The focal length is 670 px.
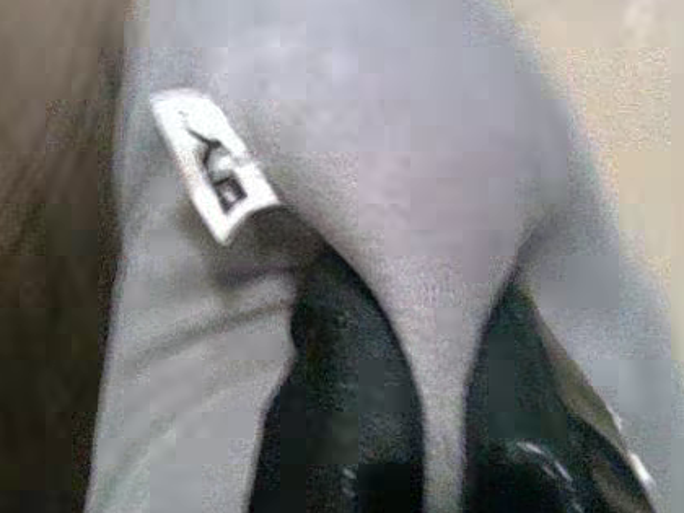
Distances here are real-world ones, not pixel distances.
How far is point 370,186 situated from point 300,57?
26 mm

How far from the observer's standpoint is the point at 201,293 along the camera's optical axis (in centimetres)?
9.5

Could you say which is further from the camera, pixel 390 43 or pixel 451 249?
pixel 390 43

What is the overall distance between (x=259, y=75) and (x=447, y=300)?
4.2 cm

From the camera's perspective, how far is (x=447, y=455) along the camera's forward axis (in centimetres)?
6.2

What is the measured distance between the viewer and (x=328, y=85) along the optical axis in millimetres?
84

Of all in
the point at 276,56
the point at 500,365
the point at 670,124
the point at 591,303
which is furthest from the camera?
the point at 670,124

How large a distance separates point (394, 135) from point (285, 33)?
0.027m

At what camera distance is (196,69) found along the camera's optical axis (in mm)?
97

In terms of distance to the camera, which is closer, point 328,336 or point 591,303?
point 328,336

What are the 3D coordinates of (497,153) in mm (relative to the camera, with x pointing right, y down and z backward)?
(19, -13, -81)

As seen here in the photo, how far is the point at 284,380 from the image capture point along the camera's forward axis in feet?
0.229

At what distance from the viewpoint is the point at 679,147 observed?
1.854ft

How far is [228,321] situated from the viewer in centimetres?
8.9

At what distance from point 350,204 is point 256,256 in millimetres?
19

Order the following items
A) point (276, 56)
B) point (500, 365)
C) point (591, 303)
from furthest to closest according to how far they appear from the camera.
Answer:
1. point (591, 303)
2. point (276, 56)
3. point (500, 365)

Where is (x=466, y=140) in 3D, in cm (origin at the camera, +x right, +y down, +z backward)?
(1.5, -1.4, -7.9)

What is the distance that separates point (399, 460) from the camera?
0.189 feet

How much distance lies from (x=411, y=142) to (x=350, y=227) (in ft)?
0.044

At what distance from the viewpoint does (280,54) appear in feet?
0.292

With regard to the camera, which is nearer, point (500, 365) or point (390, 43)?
point (500, 365)

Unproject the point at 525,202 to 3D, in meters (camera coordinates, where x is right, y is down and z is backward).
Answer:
(0.022, -0.006, -0.079)
